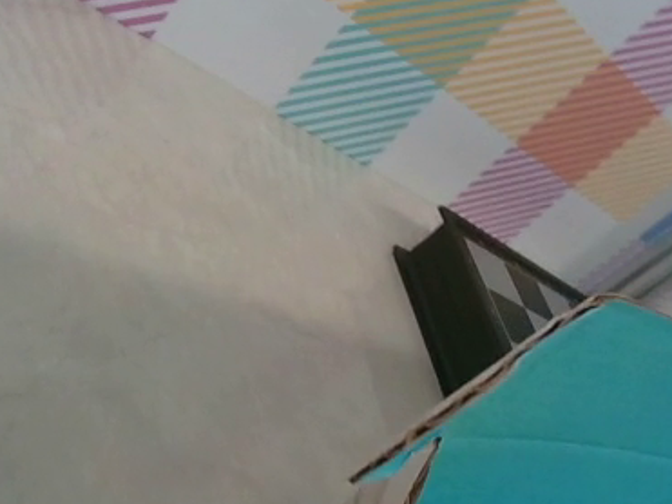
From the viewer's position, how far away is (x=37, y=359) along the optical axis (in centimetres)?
22.3

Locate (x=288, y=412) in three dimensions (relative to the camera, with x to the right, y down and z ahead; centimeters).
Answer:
(-1.9, 6.6, 28.7)

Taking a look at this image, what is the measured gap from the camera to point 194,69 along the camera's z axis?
0.432m

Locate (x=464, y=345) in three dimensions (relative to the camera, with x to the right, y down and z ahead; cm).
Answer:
(7.1, 5.2, 38.9)

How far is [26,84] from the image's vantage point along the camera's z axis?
0.314 meters

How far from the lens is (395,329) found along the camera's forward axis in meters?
0.396

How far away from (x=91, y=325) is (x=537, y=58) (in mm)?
366

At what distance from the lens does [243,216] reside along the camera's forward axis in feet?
1.188

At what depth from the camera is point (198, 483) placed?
0.763ft

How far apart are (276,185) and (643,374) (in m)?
0.311

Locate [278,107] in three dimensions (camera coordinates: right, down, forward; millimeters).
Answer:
(-36, -91, 470)

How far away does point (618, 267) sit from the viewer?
2.279 ft

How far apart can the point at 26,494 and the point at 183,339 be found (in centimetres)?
9.3

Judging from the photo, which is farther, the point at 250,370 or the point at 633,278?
the point at 633,278

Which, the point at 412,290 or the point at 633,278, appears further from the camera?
the point at 633,278

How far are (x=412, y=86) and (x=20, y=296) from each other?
316mm

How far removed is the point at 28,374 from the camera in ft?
0.713

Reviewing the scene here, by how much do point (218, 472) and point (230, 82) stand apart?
0.275 metres

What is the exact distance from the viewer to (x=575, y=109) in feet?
1.756

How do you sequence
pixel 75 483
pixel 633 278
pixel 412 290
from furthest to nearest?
pixel 633 278 → pixel 412 290 → pixel 75 483

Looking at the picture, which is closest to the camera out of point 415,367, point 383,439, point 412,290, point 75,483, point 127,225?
point 75,483

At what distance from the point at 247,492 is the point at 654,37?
434mm

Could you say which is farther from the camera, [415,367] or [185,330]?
[415,367]
